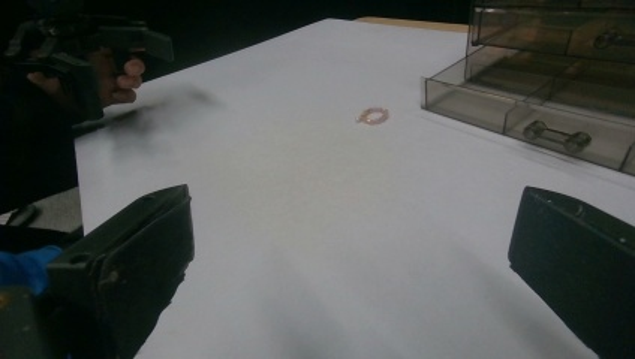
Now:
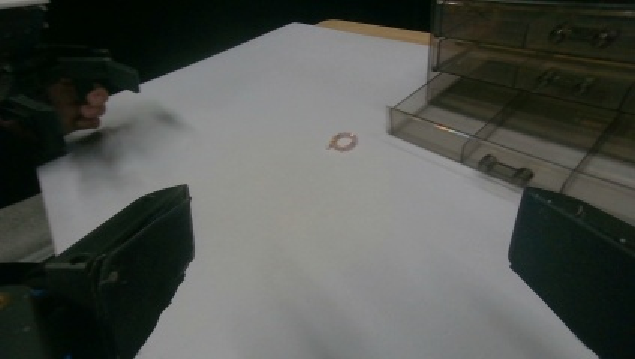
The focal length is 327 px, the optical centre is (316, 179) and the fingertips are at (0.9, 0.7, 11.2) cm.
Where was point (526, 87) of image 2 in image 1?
[581, 53]
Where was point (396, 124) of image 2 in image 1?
[430, 99]
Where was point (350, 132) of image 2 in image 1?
[382, 106]
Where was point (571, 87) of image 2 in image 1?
out of view
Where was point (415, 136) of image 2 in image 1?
[452, 111]
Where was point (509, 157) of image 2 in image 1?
[562, 121]
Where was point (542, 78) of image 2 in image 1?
[603, 37]
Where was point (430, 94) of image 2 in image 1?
[469, 72]
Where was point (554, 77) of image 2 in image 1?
[617, 36]
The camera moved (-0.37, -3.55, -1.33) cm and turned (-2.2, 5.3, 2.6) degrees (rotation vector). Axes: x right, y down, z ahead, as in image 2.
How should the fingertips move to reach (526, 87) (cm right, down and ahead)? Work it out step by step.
Match in image 1: (581, 53)
Lens distortion: small
Without the rotation = (581, 53) rotated by (2.2, -5.3, -2.6) degrees = (532, 37)
Disparity in y = 37 - 87 = -50 px
Pixels from centre = 37 - 179 = -142 px
Depth = (focal length × move down - pixels from centre × move ahead) / disparity = (327 × (-3.55) - (-142) × (-1.33)) / (-50) = (-1160.85 - 188.86) / (-50) = -1349.71 / (-50) = 27.0 cm
Right of the camera ≈ 17.5 cm
Down from the camera ≈ -7.7 cm
Offset = (right, down, depth) - fingertips = (17.5, -7.7, 27.0) - (0.9, 0.7, 11.2) = (16.6, -8.4, 15.8) cm
Is that point where the fingertips would close? no
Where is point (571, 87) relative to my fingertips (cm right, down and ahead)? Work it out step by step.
Match in image 1: out of view, so can't triangulate
Estimated depth ≈ 23.9 cm
Right of the camera ≈ 18.8 cm
Down from the camera ≈ -6.8 cm
Offset = (right, down, depth) - fingertips = (18.8, -6.8, 23.9) - (0.9, 0.7, 11.2) = (17.9, -7.5, 12.7) cm
Is that point where the fingertips would close? no
